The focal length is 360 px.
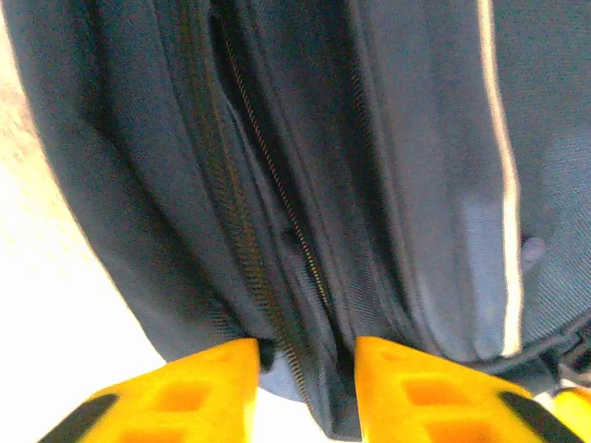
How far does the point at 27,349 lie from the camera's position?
0.140m

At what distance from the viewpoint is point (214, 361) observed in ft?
0.252

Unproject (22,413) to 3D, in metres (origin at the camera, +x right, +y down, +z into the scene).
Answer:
(-0.109, 0.077, 0.144)

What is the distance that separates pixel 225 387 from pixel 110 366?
4.60 inches

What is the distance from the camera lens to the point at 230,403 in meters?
0.063

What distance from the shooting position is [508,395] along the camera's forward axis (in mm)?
62

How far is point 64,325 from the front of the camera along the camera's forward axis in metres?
0.144

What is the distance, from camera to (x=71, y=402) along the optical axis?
152mm

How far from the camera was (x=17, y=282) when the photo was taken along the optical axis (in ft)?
0.440

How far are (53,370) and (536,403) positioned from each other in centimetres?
16.6

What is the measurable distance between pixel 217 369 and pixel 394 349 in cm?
3.9

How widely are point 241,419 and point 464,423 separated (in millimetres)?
41

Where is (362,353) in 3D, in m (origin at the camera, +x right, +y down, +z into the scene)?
(0.015, 0.030, 0.081)

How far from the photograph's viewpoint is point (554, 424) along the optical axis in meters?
0.055

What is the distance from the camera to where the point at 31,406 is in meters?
0.145

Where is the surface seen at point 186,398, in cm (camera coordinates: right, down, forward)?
(-2.2, 3.5, 7.2)
